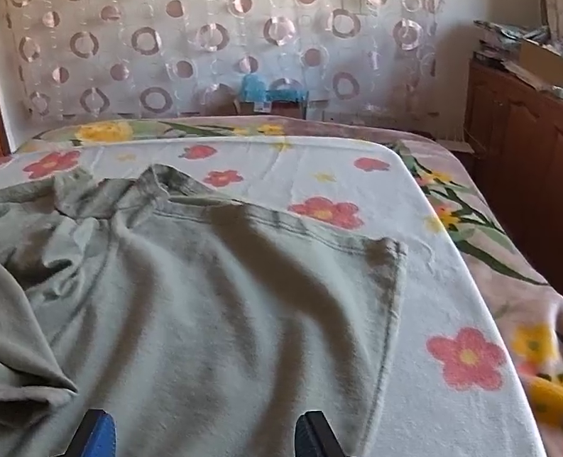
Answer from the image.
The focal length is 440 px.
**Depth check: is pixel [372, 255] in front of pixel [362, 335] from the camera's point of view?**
No.

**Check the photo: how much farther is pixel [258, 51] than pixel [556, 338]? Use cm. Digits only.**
136.2

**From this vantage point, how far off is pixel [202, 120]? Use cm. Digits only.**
144.4

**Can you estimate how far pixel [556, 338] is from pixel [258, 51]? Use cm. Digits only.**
174.8

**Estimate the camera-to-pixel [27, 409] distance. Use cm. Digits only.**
14.9

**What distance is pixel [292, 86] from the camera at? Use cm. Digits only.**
201.3

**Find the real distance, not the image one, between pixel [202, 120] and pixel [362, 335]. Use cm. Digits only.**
133.9

